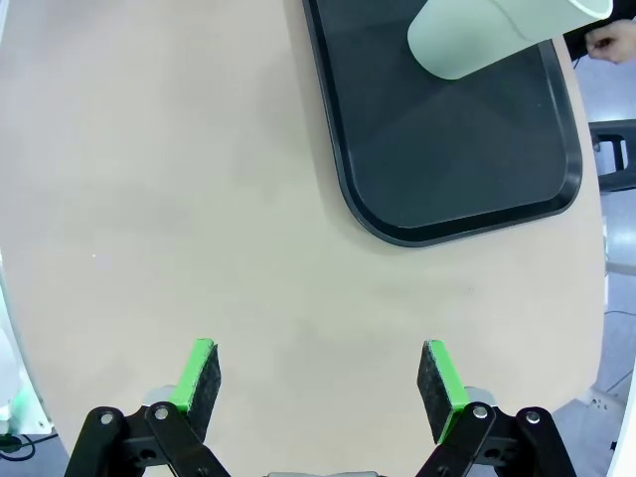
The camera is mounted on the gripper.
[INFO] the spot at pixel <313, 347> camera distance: 27 centimetres.
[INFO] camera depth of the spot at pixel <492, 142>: 29 centimetres.
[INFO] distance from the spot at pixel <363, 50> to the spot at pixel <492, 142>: 14 centimetres.
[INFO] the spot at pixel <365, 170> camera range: 27 centimetres.
